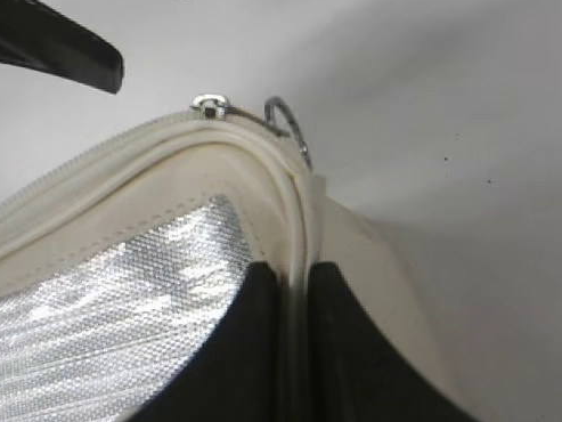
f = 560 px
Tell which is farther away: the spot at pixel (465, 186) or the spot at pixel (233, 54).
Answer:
Probably the spot at pixel (233, 54).
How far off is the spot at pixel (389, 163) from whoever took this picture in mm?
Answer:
Approximately 241 millimetres.
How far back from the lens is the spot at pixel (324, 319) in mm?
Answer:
Somewhere near 94 millimetres.
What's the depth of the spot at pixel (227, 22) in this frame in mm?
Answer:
Around 297 millimetres.
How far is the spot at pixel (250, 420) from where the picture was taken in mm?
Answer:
I'd estimate 69 millimetres.
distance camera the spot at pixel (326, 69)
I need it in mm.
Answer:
Roughly 265 millimetres.
